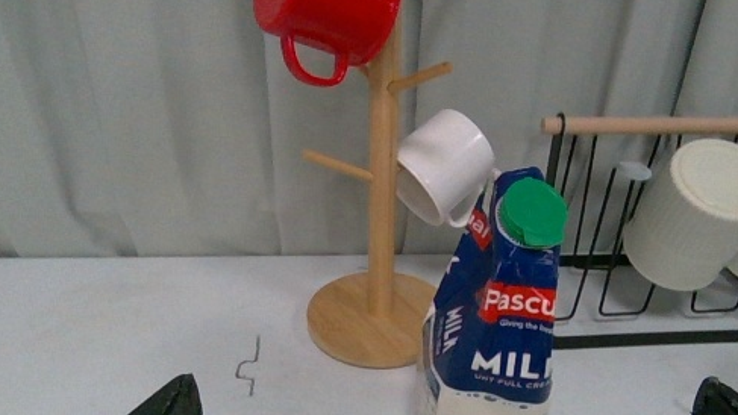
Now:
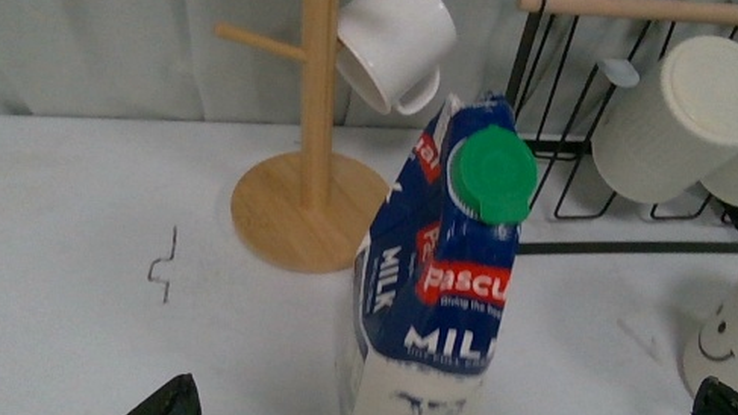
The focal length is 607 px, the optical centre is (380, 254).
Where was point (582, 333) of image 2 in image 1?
[640, 412]
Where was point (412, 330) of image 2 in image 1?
[478, 354]
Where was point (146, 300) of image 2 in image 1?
[234, 393]
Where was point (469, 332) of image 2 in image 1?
[526, 354]
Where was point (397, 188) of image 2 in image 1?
[455, 260]
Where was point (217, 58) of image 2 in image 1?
[295, 196]
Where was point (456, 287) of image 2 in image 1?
[512, 307]
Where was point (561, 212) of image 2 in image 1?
[605, 310]
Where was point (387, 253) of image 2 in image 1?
[450, 313]
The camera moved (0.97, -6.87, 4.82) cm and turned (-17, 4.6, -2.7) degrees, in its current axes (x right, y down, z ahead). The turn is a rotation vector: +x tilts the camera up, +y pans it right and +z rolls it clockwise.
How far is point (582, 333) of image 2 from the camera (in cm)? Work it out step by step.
In image 1: (640, 412)
Lens distortion: small
Corrected for the turn = (640, 412) rotated by (17, -4.6, 2.7) degrees = (573, 237)
Disparity in y = 237 - 333 = -96 px
Pixels from centre = 237 - 254 = -17 px
Depth = (focal length · move down - pixels from centre · move ahead) / disparity = (607 · (-6.87) - (-17) · 4.82) / (-96) = (-4170.09 - (-81.94)) / (-96) = -4088.15 / (-96) = 42.6 cm
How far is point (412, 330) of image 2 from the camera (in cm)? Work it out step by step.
In image 1: (478, 354)
Lens distortion: small
Corrected for the turn = (478, 354) rotated by (17, -4.6, 2.7) degrees = (427, 176)
Disparity in y = 176 - 330 = -154 px
Pixels from centre = 176 - 254 = -78 px
Depth = (focal length · move down - pixels from centre · move ahead) / disparity = (607 · (-6.87) - (-78) · 4.82) / (-154) = (-4170.09 - (-375.96)) / (-154) = -3794.13 / (-154) = 24.6 cm
